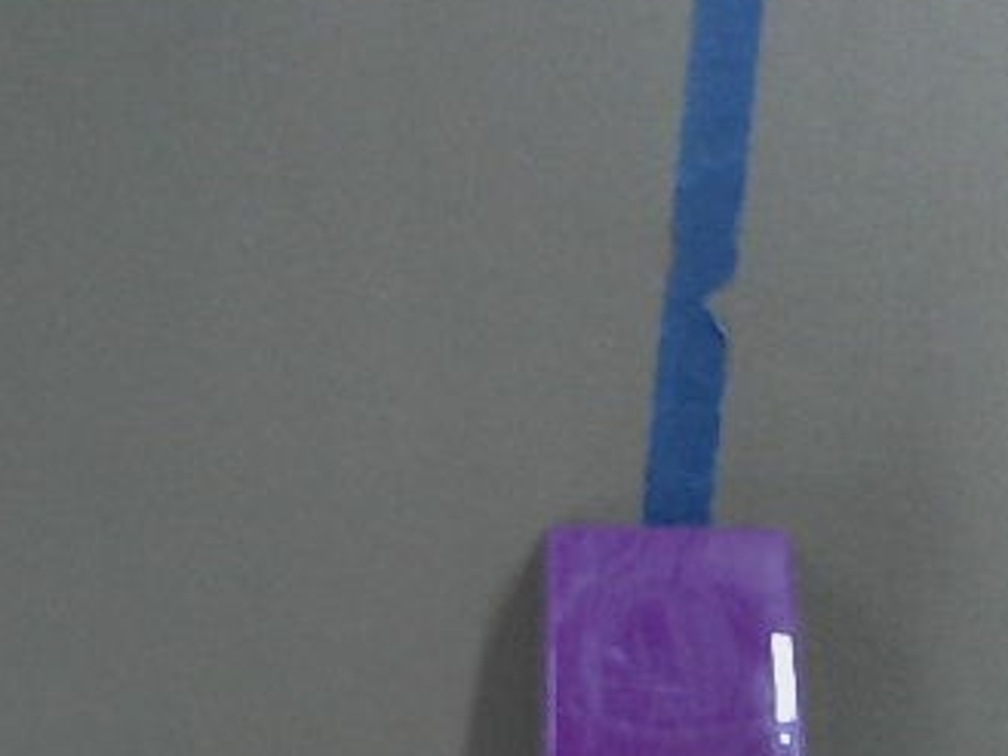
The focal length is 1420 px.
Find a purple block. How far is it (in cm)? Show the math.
Pixel: (671, 646)
Edge pixels: (548, 669), (794, 669)
Apparent size = 794 - 548 = 246 px
Physical size: about 3.0 cm
Distance = focal length * physical size / apparent size = 1420 * 3.0 / 246 = 17.3 cm
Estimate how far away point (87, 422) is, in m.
0.201
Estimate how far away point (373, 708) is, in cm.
19.9
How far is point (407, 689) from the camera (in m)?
0.199
